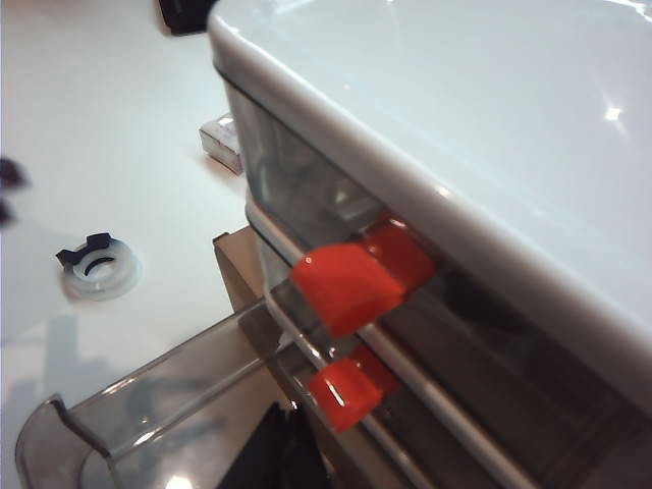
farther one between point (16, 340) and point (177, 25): point (177, 25)
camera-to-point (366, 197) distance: 0.086 m
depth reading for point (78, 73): 0.537 m
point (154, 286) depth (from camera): 0.349 m
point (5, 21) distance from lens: 0.622 m
